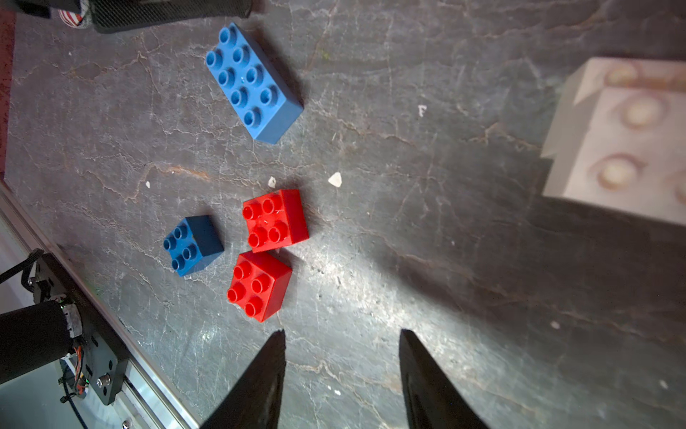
fingers to the square blue brick seen at (x=193, y=245) forward along the approach axis	8.3 cm
L/R of the square blue brick seen at (x=193, y=245) w.r.t. gripper	left
